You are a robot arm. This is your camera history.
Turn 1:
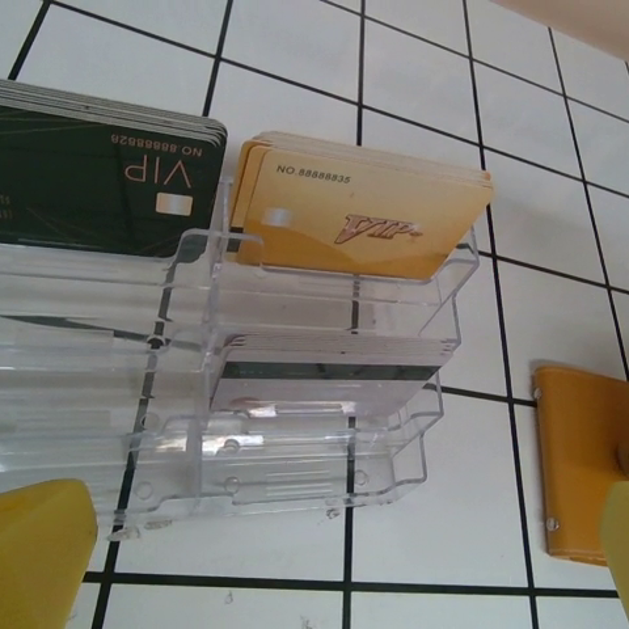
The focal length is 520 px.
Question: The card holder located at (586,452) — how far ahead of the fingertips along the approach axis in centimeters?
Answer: 15.7 cm.

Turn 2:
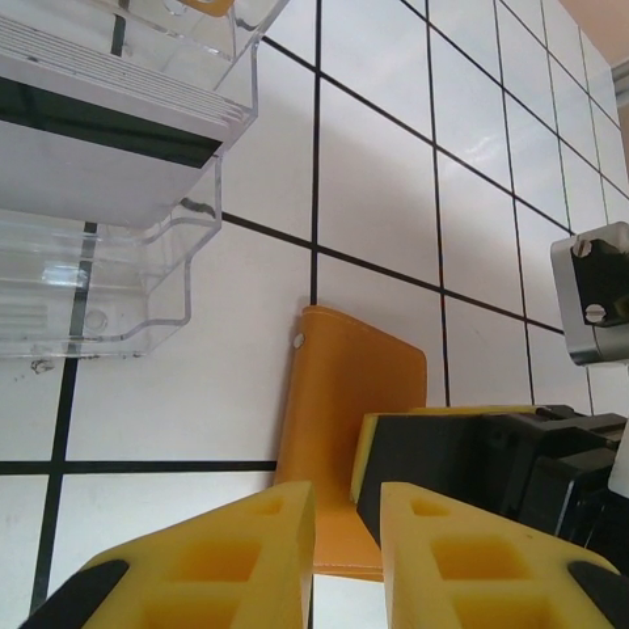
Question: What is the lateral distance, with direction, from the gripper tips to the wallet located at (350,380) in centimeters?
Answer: Right: 0.2 cm.

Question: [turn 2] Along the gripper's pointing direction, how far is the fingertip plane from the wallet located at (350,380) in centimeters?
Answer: 12.3 cm.

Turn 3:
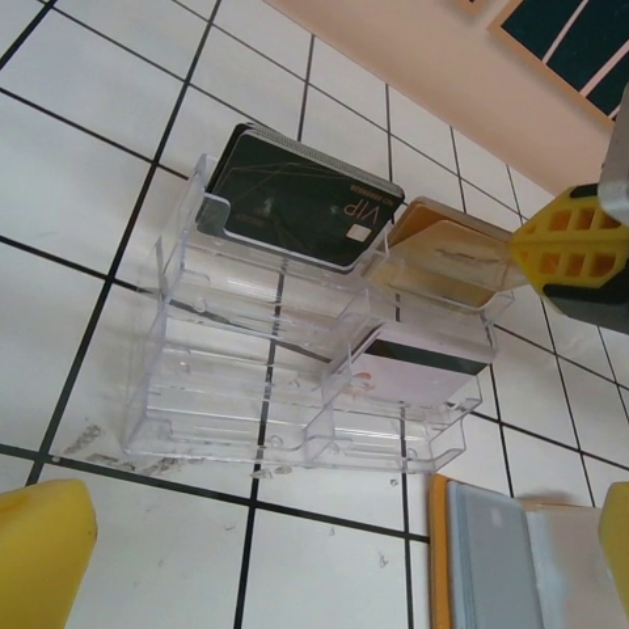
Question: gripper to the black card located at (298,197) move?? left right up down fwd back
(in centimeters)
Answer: Left: 2.2 cm, then up: 1.6 cm, then forward: 16.7 cm.

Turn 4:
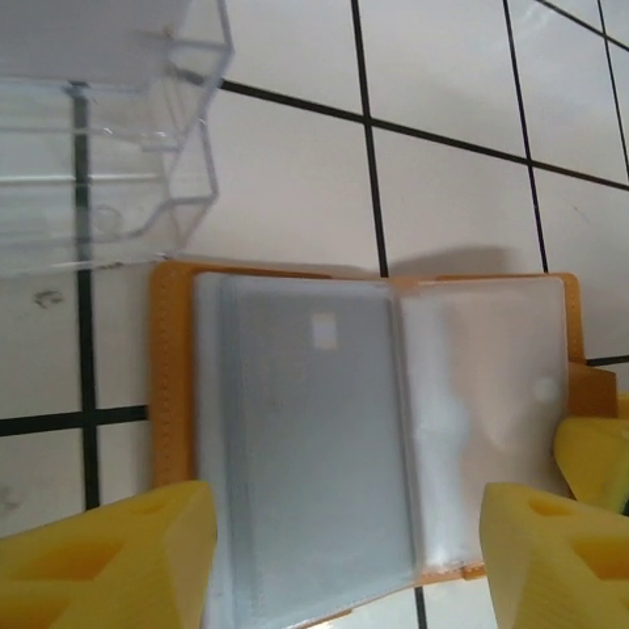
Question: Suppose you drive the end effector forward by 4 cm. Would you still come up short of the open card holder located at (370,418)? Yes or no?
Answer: Yes.

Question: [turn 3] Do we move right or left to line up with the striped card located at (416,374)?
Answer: Right.

